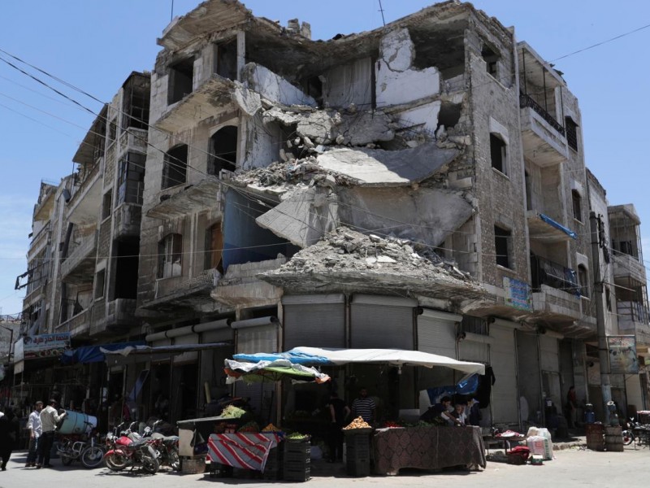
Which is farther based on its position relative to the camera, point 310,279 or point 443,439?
point 310,279

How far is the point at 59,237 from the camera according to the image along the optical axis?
116 ft

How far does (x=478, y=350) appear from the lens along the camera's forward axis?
20370 mm

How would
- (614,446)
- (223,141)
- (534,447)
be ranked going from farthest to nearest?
(223,141) → (614,446) → (534,447)

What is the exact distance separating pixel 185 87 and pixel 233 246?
838 cm

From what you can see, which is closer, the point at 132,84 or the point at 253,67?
the point at 253,67

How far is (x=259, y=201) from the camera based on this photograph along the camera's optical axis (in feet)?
63.6

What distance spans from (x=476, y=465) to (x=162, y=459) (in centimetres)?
658

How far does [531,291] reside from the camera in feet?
70.2

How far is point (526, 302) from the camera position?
20928 millimetres

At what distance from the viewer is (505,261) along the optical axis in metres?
21.1

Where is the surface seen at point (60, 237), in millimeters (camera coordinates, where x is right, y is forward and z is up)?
(-14254, 35282, 329)

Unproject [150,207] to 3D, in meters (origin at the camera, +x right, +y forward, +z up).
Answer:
(-6.14, 23.01, 1.28)

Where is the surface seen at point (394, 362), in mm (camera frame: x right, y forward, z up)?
(1545, 14384, -2627)

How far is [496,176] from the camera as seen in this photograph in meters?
20.8

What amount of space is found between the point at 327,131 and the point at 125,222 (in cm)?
850

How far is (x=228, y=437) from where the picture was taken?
12.4 metres

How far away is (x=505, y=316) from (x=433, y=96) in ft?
25.3

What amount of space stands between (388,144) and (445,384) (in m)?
8.20

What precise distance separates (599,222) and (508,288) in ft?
34.4

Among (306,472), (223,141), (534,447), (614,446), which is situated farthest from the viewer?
(223,141)

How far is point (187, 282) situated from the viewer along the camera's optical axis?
68.0 feet

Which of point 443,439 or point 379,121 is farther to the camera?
point 379,121
